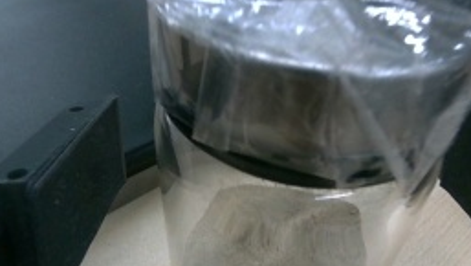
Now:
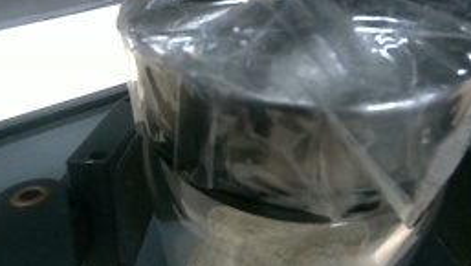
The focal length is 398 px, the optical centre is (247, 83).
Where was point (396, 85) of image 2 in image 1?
moved
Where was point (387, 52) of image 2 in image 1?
moved
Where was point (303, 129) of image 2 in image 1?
moved
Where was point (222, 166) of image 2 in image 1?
on the gripper
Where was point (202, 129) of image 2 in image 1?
on the gripper
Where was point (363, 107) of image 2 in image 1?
moved
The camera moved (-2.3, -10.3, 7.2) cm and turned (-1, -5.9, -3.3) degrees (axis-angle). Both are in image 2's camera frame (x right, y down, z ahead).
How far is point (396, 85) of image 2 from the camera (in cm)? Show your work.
Same point in image 1: it moved, so can't triangulate
Depth: about 5.7 cm
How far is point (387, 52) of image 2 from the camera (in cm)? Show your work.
Same point in image 1: it moved, so can't triangulate
Depth: about 6.2 cm
